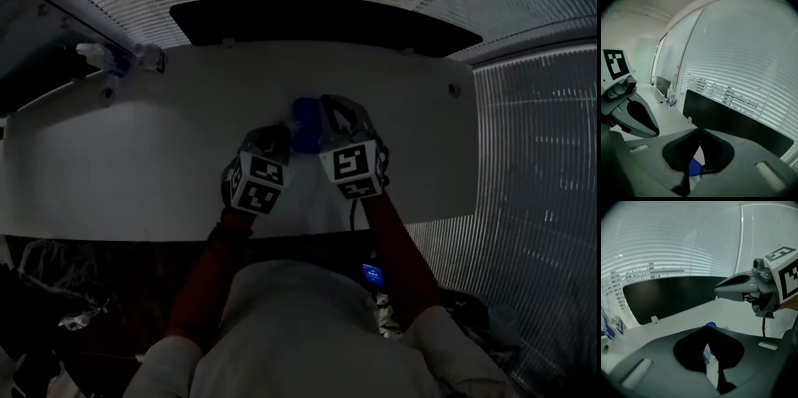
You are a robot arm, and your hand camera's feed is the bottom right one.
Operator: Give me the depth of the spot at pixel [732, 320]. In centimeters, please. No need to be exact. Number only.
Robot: 36
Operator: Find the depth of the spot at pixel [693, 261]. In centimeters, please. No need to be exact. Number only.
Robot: 31
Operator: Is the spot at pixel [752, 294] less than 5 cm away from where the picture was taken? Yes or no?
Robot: no
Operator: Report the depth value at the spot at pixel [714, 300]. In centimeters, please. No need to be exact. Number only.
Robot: 57
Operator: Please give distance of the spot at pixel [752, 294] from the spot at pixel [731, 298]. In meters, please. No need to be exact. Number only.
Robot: 0.04
